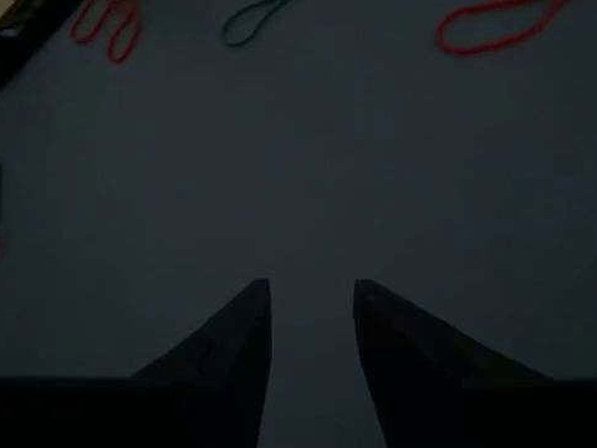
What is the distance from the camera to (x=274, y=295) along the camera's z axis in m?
0.218

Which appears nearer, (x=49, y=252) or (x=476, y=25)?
(x=476, y=25)

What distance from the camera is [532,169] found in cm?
19.3

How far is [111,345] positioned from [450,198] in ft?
0.711

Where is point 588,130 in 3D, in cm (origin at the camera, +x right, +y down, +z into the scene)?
(13.2, -4.3, 19.0)

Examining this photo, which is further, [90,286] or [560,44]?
[90,286]

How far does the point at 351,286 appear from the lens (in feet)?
0.672

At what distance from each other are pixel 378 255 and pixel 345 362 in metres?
0.055

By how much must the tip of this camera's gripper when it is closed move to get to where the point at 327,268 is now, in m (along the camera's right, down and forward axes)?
(0.010, 0.004, 0.103)

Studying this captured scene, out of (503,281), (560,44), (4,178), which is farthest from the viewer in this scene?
(4,178)

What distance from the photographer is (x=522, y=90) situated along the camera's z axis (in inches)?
8.18

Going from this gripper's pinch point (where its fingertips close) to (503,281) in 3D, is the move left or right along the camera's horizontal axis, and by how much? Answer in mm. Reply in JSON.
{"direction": "right", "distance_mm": 84}

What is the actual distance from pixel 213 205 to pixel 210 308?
0.065 m

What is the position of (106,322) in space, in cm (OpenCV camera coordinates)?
(-12.5, 6.4, 25.5)

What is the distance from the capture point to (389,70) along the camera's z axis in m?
0.241

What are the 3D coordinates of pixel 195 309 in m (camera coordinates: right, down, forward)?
(-0.060, 0.050, 0.234)

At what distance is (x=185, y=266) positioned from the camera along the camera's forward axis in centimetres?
24.6

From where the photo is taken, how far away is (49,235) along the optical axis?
30.4 centimetres

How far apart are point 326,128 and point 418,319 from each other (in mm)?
179

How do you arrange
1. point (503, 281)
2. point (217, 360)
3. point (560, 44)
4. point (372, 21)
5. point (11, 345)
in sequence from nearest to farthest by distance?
point (217, 360) < point (503, 281) < point (560, 44) < point (372, 21) < point (11, 345)

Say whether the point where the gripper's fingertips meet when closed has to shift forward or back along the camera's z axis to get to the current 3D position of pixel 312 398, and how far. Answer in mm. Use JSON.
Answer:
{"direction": "forward", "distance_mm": 83}

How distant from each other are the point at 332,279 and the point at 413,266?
0.040 m

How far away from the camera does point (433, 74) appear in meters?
0.230

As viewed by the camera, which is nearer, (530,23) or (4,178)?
(530,23)

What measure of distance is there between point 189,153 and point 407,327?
0.233 metres

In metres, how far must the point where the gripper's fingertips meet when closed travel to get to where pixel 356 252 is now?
0.104

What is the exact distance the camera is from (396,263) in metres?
0.200
